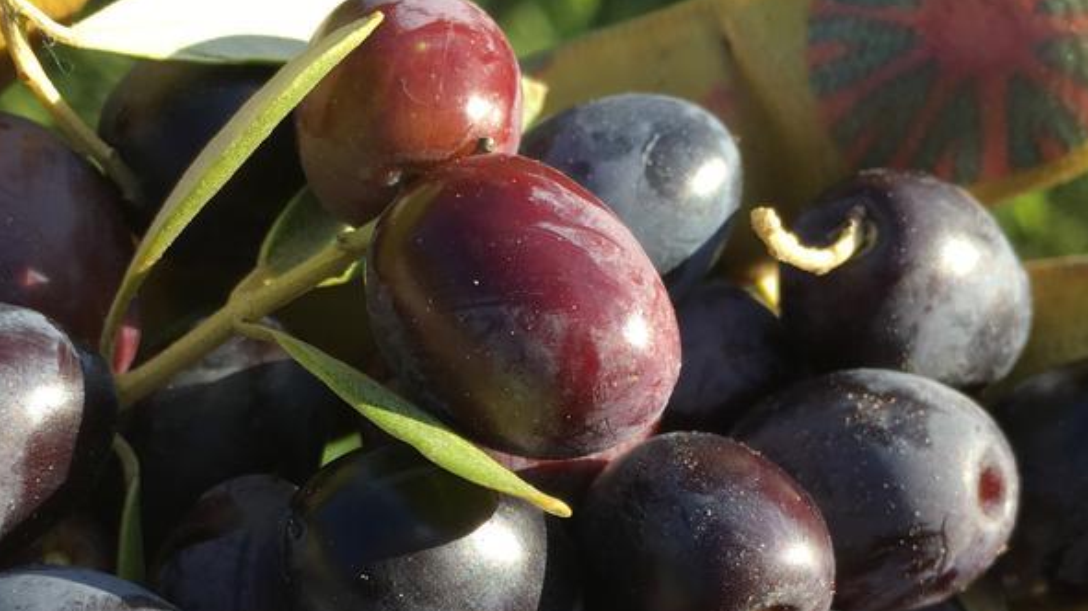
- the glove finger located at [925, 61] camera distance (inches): 9
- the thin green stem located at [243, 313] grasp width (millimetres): 2
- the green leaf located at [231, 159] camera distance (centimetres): 18
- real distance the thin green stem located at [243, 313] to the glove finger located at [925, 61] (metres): 0.07
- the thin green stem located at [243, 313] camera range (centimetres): 18
